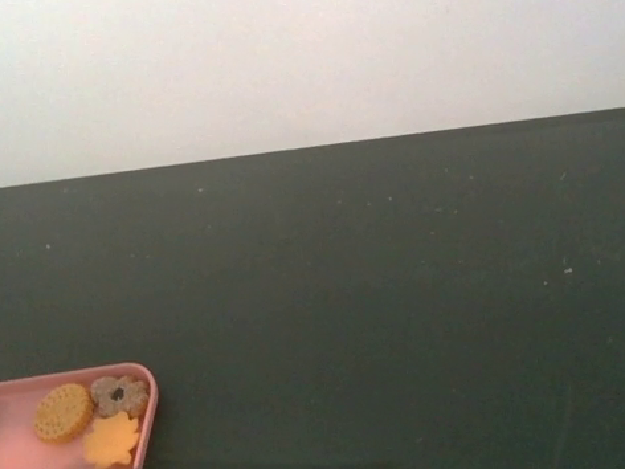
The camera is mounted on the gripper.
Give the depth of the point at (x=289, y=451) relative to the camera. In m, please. approx. 0.366m
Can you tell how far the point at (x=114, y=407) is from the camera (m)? approx. 0.414m
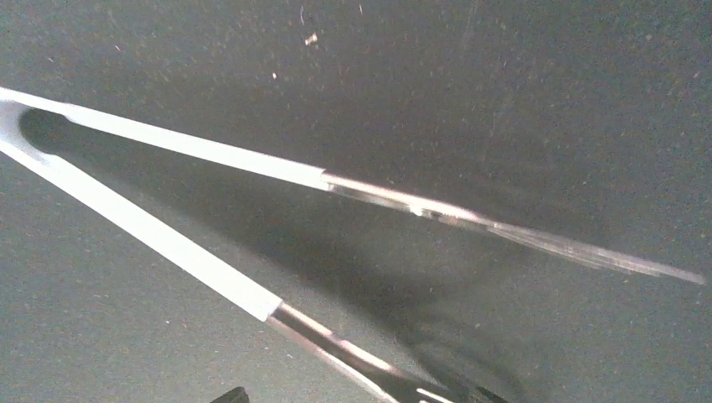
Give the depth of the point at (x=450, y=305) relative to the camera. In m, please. approx. 0.139m
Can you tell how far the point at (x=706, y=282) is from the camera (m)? approx. 0.134m
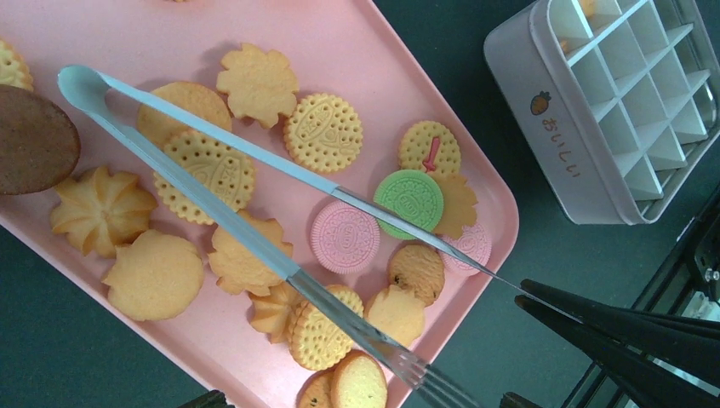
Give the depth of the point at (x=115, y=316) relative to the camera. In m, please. approx. 0.179m
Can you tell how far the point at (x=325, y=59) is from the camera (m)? approx. 0.226m
